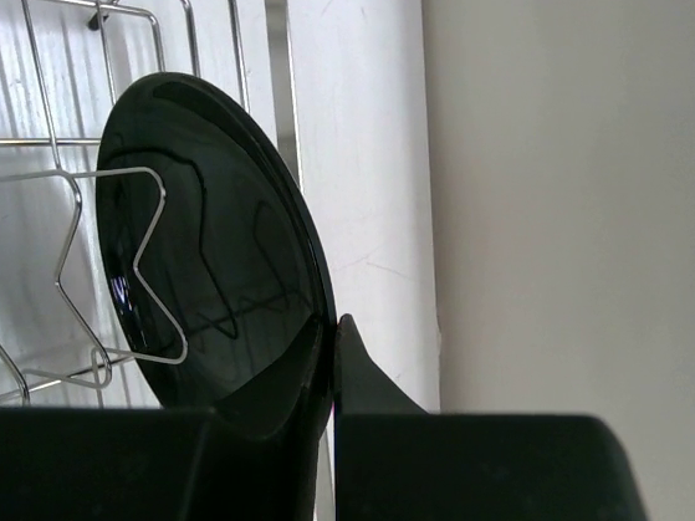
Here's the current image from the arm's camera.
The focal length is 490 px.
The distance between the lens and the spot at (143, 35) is 26.8 centimetres.
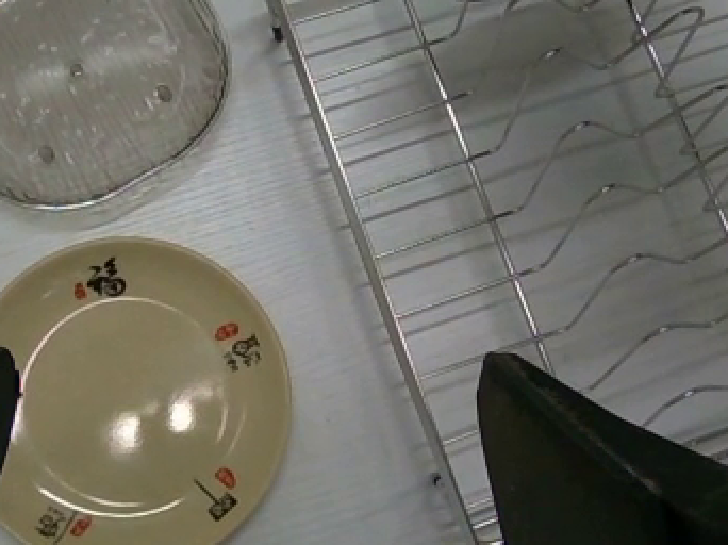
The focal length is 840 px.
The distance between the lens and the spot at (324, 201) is 41.6 centimetres.
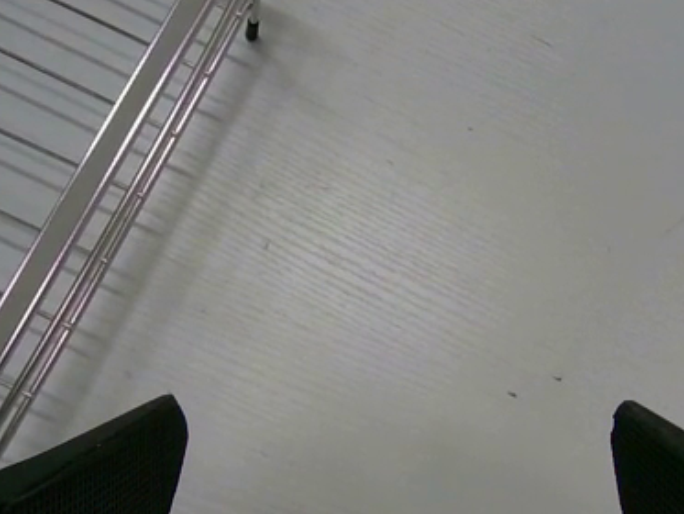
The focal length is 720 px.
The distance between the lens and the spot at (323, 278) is 32.4 centimetres.
